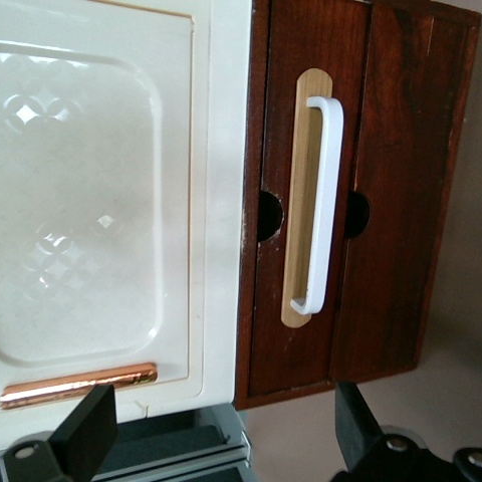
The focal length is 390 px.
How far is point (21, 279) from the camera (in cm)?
25.3
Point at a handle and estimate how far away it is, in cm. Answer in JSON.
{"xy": [320, 202], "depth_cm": 28.0}
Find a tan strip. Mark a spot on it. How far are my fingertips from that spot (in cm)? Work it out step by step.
Where the fingertips would meet: at (222, 371), depth: about 16.3 cm
Tan strip: at (297, 202), depth: about 30.5 cm
Forward = object depth - fingertip depth = 30.5 - 16.3 = 14.2 cm
Right of the fingertips: about 4.9 cm
Down from the fingertips: about -8.7 cm
Straight-line distance = sqrt(forward^2 + right^2 + down^2) = sqrt(14.2^2 + 4.9^2 + (-8.7)^2) = 17.4 cm
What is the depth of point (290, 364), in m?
0.355
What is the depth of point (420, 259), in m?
0.372
